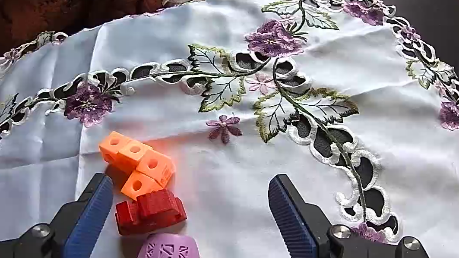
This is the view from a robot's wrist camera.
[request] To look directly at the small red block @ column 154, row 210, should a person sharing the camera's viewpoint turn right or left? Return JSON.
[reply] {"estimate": "left"}
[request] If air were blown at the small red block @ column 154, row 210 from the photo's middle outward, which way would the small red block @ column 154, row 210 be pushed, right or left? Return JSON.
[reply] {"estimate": "left"}
